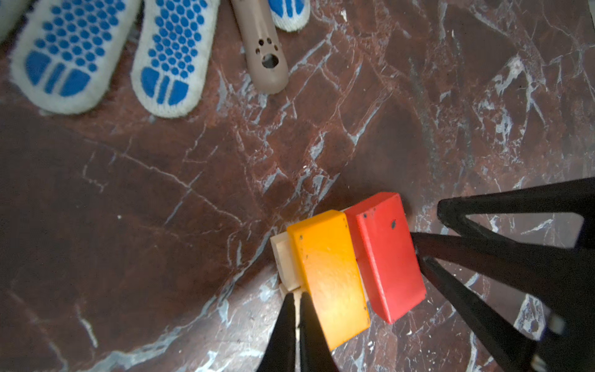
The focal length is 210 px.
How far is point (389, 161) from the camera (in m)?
0.15
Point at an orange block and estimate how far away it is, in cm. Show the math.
Location: (321, 239)
Endpoints: (314, 216), (351, 338)
Size in pixels = √((351 − 314)² + (338 − 216)²) = 127 px
True size ≈ 5.9 cm
Depth = focal length × true size / size in pixels = 210 × 5.9 / 127 = 9.8 cm
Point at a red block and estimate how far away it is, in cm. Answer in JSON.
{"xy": [379, 229], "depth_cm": 10.9}
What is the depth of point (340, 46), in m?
0.13
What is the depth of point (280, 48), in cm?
11.3
